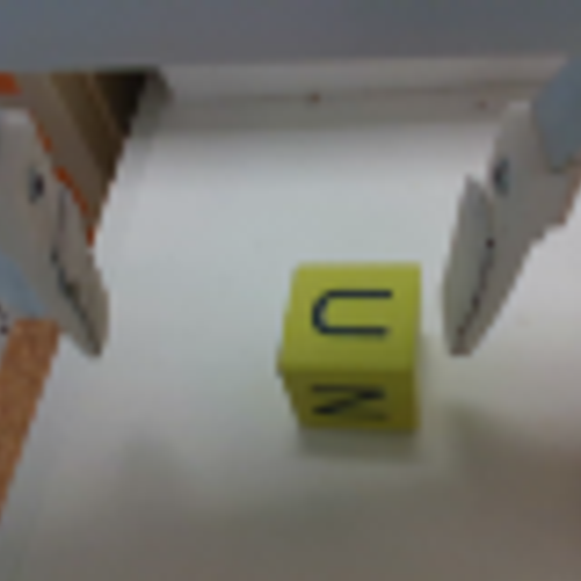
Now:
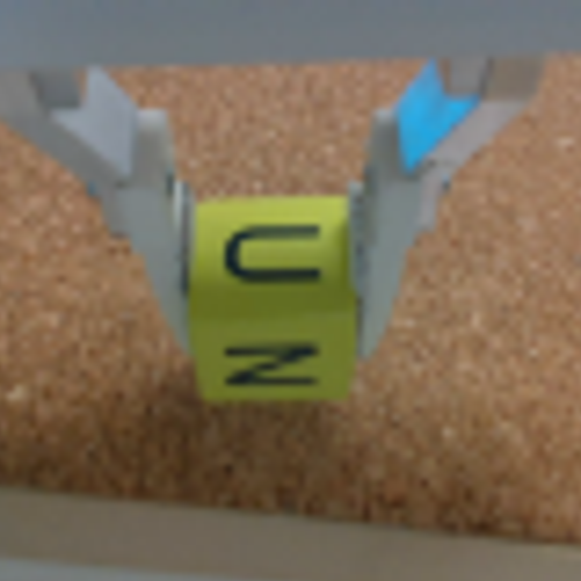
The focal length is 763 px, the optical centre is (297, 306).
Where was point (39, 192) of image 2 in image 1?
out of view
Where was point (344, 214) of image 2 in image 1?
moved
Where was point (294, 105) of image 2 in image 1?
out of view
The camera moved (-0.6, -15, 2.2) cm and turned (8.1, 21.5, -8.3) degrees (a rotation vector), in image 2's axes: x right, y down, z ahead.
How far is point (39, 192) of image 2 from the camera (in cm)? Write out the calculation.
In image 1: out of view, so can't triangulate
Depth ≈ 23.4 cm
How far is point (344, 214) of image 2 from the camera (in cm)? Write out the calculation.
In image 1: it moved, so can't triangulate
Depth ≈ 17.6 cm
